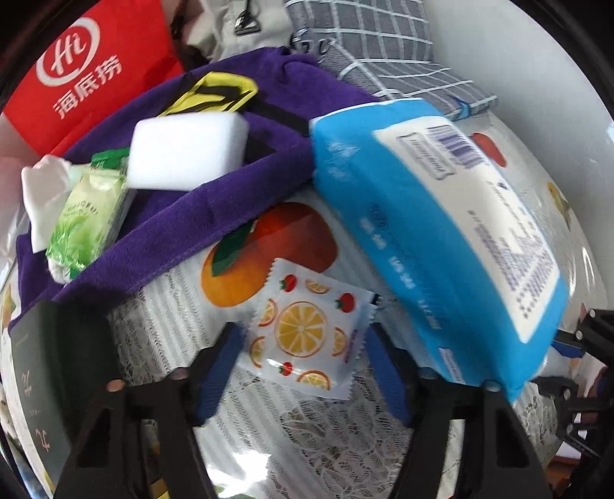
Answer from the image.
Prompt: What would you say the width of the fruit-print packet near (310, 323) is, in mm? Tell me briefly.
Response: Width-wise, the fruit-print packet near (310, 323) comes in at 59 millimeters.

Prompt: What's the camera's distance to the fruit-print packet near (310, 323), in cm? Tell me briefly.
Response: The camera is separated from the fruit-print packet near (310, 323) by 12.1 centimeters.

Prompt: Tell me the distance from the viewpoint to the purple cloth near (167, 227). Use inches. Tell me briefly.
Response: Measured from the camera, the purple cloth near (167, 227) is 4.2 inches away.

